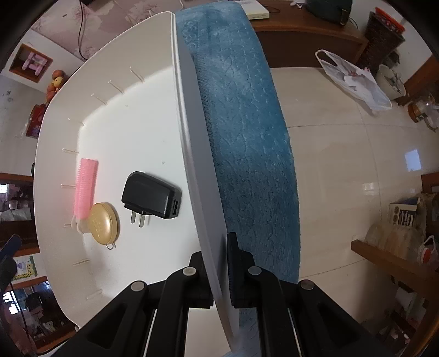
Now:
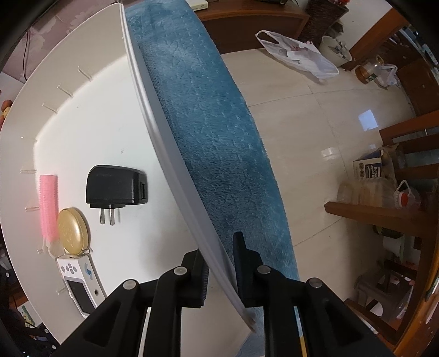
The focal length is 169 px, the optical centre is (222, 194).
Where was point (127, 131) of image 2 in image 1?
[170, 144]
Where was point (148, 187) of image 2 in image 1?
[181, 204]
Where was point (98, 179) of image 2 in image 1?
[136, 186]
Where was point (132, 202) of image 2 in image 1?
[163, 216]
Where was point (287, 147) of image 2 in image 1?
[329, 176]
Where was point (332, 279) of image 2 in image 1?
hidden
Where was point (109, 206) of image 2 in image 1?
[141, 212]
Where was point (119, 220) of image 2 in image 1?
[148, 223]
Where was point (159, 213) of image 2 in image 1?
[185, 228]
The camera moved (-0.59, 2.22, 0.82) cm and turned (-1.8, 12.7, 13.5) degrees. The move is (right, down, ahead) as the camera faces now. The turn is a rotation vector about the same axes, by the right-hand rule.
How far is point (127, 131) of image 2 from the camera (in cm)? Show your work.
In image 1: (170, 144)
Lens distortion: too large to triangulate
Depth by eye: about 13.4 cm
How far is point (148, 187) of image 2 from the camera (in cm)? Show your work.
In image 1: (181, 204)
Lens distortion: too large to triangulate
Depth by eye: about 13.6 cm
